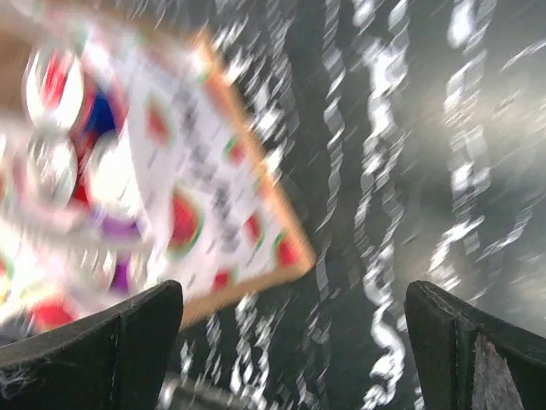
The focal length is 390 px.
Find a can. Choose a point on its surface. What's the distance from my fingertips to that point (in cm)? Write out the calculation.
Where the fingertips would meet: at (294, 287), depth ≈ 14.9 cm
Can: at (62, 94), depth ≈ 23.0 cm
Ahead = object depth - fingertip depth = 23.0 - 14.9 = 8.1 cm
Right of the fingertips ≈ -14.2 cm
Down from the fingertips ≈ -10.4 cm
Total distance = √(ahead² + right² + down²) = √(8.1² + (-14.2)² + (-10.4)²) = 19.4 cm
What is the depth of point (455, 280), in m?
0.290
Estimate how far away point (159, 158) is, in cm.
22.1
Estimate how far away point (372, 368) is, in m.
0.332
